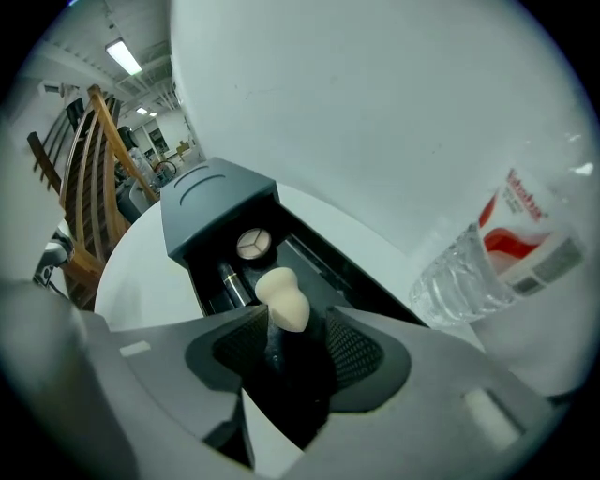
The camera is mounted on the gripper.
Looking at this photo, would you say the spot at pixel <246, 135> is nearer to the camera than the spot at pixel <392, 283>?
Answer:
nope
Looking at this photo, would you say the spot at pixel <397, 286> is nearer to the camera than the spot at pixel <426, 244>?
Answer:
nope
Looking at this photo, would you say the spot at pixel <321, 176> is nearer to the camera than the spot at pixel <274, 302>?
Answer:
nope
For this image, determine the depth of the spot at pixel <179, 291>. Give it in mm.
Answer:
165 millimeters
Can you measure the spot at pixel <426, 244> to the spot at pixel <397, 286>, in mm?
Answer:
62 millimeters
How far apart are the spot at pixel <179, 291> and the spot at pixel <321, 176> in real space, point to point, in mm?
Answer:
277 millimeters
